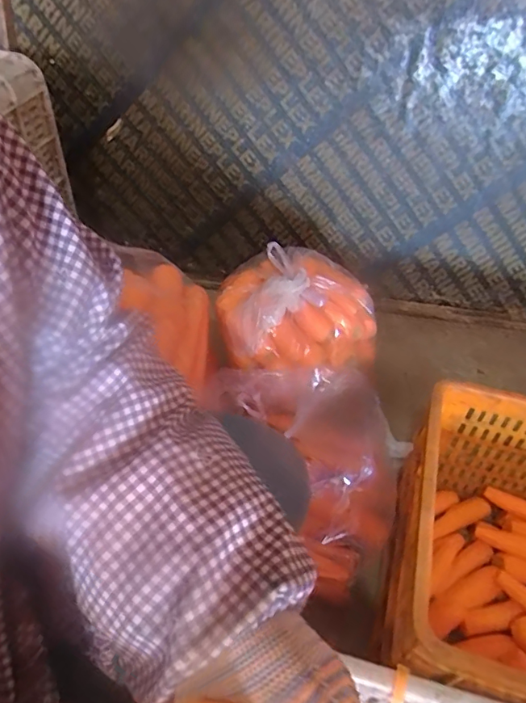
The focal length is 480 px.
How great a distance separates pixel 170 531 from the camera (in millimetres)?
220

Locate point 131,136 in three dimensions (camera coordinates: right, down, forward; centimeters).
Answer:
(-28.4, -46.3, 102.5)

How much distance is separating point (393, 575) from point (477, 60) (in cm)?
84.9

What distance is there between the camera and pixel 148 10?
0.916 m

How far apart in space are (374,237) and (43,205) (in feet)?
2.847

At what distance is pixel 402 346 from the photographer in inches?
41.82

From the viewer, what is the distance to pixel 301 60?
2.926 ft

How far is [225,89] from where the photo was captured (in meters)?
0.959

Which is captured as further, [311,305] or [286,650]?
[311,305]

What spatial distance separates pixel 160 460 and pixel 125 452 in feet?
0.092

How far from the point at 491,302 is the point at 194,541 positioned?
1008 millimetres

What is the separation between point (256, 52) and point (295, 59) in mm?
83

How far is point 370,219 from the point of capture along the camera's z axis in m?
1.005

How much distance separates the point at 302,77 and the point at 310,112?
0.061 m

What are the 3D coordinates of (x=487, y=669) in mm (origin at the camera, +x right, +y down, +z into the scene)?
(192, 271, 407)

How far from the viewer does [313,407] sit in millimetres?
663

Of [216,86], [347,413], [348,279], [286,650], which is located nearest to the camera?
[286,650]

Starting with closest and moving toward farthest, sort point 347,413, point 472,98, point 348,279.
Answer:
point 347,413 → point 348,279 → point 472,98

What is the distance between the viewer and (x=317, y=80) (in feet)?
2.977

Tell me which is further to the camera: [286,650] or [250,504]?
[250,504]

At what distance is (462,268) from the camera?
1022 millimetres

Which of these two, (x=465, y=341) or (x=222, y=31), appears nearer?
(x=222, y=31)

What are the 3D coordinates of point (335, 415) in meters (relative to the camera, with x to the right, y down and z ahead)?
(0.099, 0.088, 0.651)
